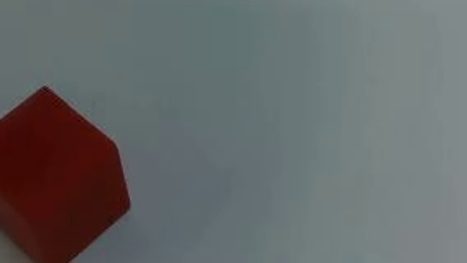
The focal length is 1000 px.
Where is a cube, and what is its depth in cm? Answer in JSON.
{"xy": [48, 179], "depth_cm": 41.0}
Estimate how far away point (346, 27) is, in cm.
51.9
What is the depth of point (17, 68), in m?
0.52
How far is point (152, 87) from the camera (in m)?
0.50
